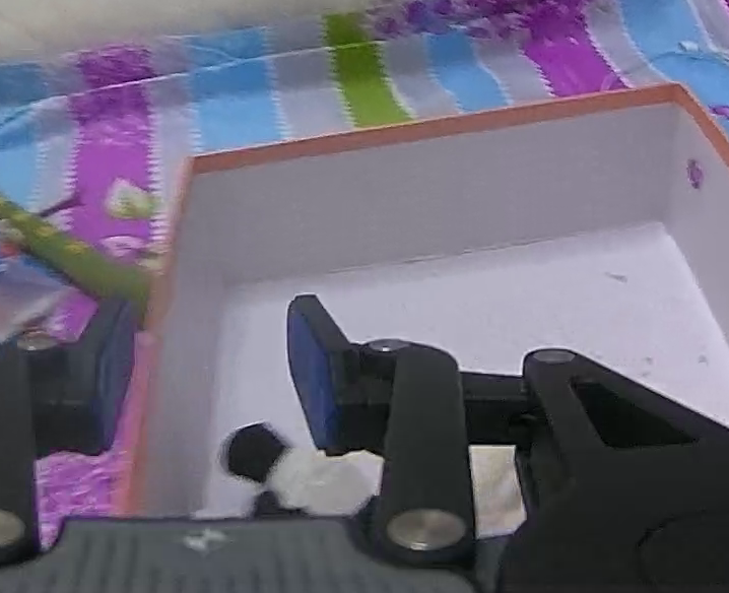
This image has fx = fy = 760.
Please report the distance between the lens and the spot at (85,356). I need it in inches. 4
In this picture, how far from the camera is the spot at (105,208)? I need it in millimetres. 586
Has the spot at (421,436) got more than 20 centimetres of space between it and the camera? no
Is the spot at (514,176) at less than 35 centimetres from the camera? no
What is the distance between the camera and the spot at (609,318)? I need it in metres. 0.48
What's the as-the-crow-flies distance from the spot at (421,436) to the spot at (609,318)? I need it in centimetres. 42
